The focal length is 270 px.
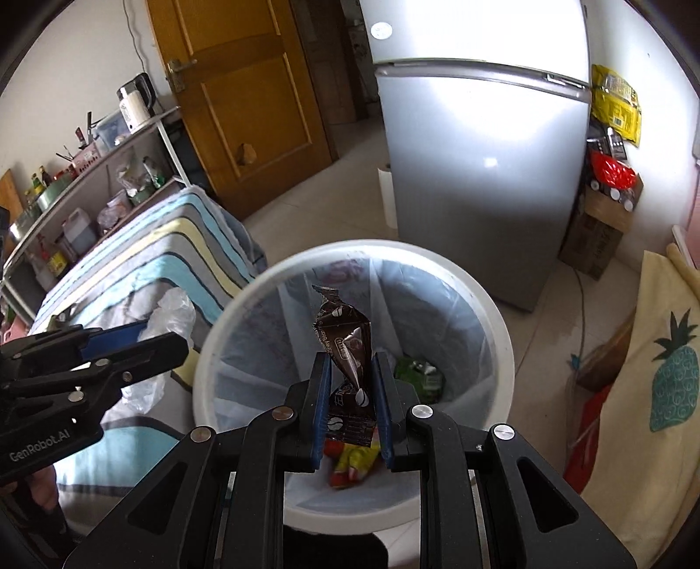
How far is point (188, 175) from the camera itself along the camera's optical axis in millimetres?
1077

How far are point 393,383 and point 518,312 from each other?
740 millimetres

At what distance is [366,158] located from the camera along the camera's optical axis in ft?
5.272

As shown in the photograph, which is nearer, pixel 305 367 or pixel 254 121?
pixel 305 367

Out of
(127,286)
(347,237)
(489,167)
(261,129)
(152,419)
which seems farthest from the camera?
(261,129)

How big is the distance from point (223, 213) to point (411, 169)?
458 mm

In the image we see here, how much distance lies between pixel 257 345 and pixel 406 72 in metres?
0.594

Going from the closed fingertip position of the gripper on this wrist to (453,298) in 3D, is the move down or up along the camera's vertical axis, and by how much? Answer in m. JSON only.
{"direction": "up", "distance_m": 0.033}

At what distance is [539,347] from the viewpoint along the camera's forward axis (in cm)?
58.4

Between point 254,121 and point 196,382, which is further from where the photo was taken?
point 254,121

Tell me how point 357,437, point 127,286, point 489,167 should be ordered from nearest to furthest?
point 357,437 → point 127,286 → point 489,167

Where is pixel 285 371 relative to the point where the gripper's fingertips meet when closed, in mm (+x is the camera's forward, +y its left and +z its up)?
(162, 72, -51)

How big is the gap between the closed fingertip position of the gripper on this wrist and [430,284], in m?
0.136

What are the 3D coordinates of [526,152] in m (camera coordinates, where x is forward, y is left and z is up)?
(0.373, -0.334, 0.267)

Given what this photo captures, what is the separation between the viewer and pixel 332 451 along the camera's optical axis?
0.255m

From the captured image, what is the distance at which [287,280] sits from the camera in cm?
26.2

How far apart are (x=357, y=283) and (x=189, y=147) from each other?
1.256m

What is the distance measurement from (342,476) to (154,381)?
186mm

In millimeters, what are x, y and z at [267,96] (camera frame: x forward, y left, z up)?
(1083, 424, 1041)

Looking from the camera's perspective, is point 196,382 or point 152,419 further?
point 196,382

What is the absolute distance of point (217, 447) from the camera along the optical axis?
6.5 cm

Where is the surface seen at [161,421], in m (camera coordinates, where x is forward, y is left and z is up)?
(0.137, 0.129, -0.087)

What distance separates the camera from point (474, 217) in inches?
22.65

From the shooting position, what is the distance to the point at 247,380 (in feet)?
0.771

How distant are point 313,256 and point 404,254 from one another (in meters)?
0.087

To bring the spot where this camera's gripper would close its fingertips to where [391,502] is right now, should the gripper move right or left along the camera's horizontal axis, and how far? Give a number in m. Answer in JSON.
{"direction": "right", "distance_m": 0.024}

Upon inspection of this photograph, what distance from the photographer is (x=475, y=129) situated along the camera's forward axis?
41.5cm
